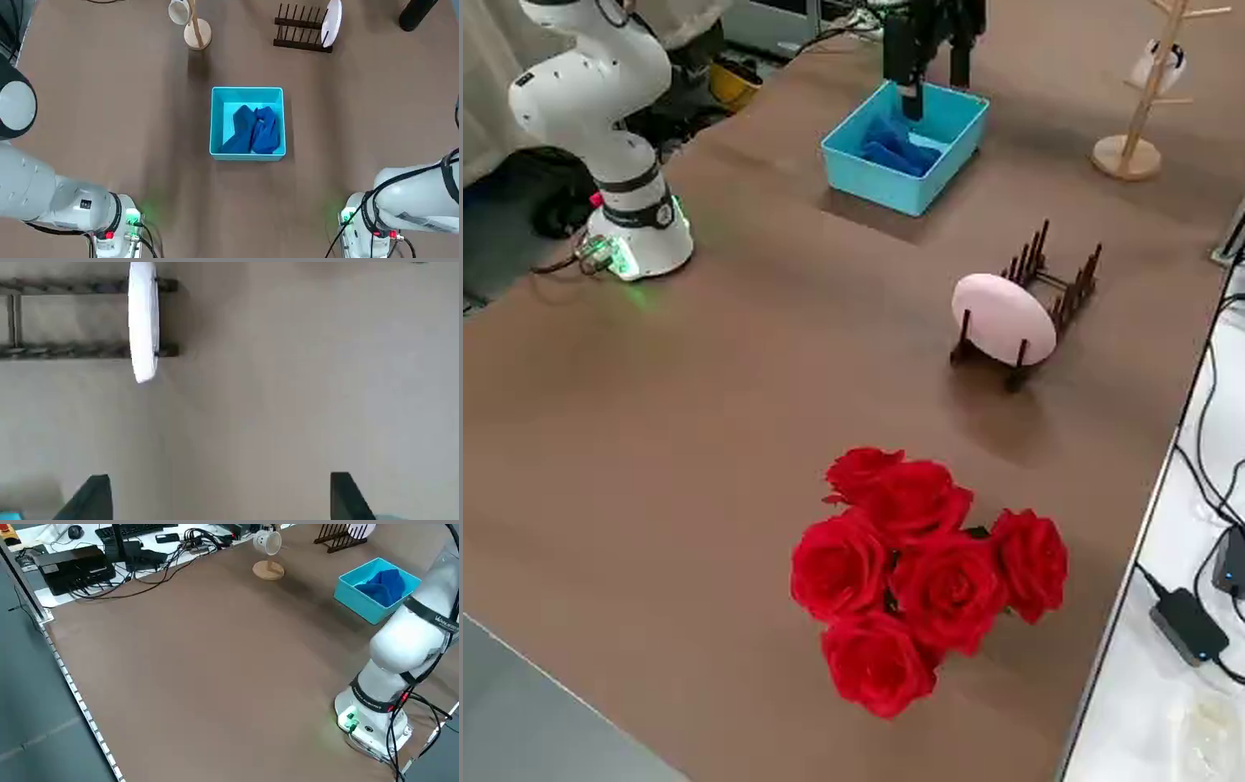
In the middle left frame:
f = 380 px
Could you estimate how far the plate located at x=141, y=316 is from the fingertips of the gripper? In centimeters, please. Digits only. 32.4
